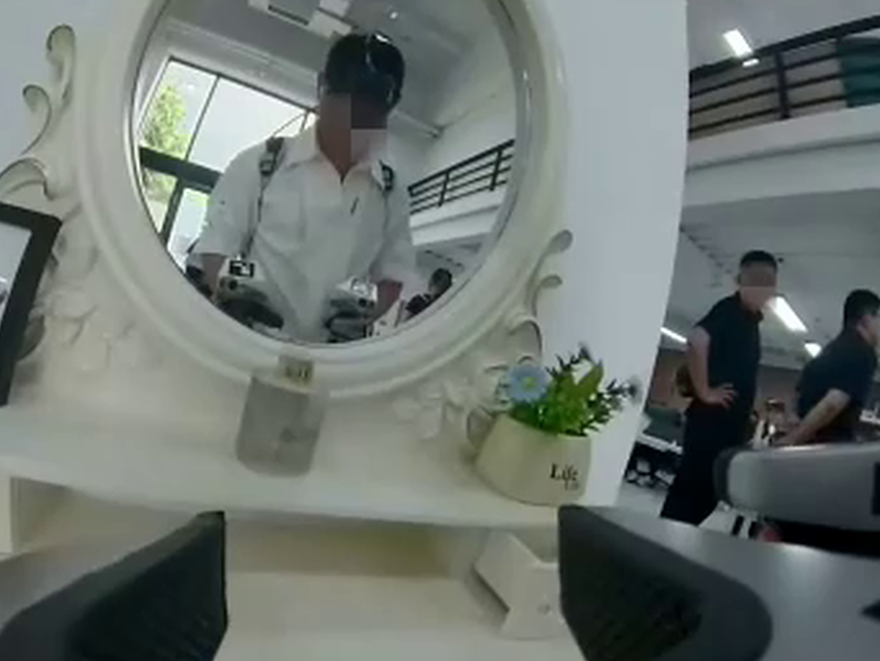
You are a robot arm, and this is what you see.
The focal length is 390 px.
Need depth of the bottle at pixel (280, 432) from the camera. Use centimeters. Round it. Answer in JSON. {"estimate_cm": 29}
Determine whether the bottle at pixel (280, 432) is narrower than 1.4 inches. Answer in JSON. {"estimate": false}
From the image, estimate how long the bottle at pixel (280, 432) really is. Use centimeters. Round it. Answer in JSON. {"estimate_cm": 9}
